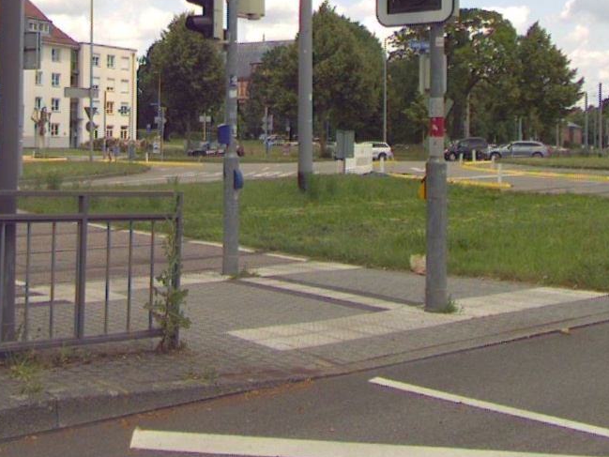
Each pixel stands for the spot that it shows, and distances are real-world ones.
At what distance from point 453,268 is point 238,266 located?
2160 millimetres

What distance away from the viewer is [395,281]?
28.9 feet

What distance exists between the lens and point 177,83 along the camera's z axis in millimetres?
78066

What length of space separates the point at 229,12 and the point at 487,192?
11702 millimetres

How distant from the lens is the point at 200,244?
446 inches

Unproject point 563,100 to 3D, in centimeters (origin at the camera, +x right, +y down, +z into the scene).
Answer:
(2174, -1078, 8501)

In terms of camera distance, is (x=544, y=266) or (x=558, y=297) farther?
(x=544, y=266)

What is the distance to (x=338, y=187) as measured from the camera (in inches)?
809

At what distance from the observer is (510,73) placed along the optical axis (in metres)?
82.5

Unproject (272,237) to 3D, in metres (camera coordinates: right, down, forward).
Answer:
(-0.43, 0.11, 12.05)

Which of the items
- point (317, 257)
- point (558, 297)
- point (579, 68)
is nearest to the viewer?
point (558, 297)

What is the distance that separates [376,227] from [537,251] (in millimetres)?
3166

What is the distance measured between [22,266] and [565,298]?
4.95 meters

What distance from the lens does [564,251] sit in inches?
399

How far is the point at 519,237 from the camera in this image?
11563mm

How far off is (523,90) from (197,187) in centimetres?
6691

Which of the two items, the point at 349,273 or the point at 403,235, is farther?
the point at 403,235

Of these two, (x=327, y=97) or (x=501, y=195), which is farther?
(x=327, y=97)

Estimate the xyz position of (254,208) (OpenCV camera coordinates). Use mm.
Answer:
(-840, -310, 15426)

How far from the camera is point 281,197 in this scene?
711 inches

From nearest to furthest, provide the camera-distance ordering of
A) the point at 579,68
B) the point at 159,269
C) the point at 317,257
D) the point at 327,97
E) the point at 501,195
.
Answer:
the point at 159,269
the point at 317,257
the point at 501,195
the point at 327,97
the point at 579,68

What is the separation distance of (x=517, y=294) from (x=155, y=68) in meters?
72.1

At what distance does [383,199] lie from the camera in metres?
17.5
